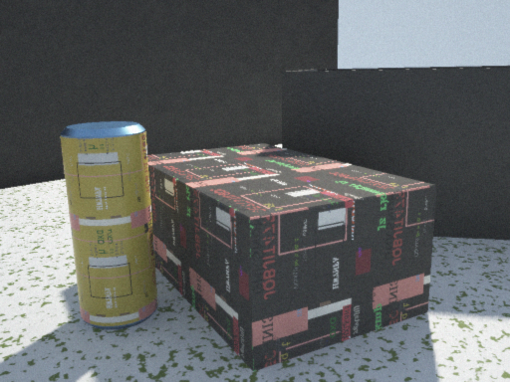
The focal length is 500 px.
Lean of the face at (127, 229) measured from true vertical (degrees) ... 0
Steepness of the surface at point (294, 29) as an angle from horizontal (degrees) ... 90
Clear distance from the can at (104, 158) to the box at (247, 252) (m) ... 0.02
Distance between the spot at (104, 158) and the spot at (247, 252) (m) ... 0.11
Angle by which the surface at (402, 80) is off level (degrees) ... 90
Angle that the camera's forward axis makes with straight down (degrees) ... 76
